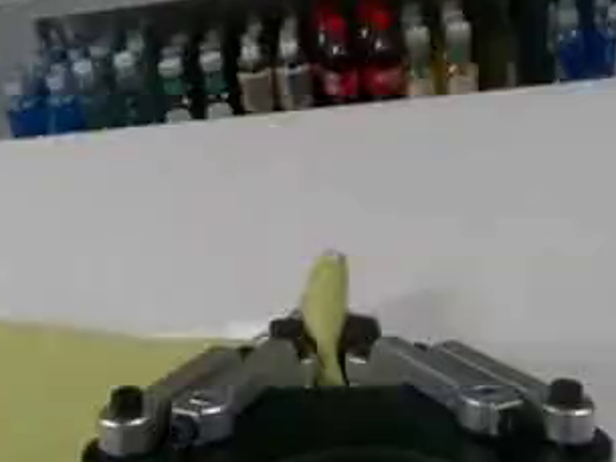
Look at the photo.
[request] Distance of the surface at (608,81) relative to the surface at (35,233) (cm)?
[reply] 33.9
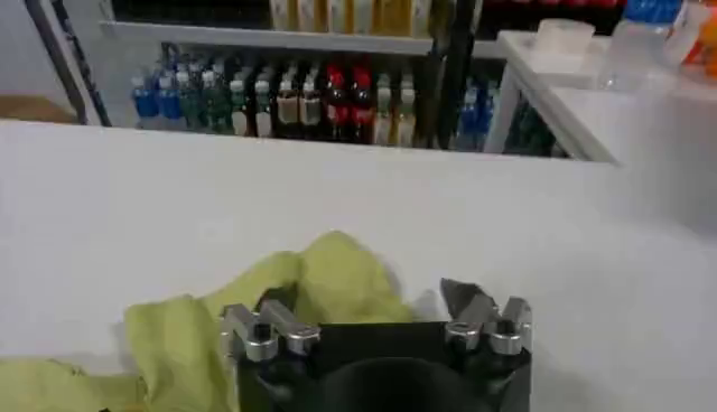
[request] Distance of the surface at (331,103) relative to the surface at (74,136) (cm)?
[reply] 77.4
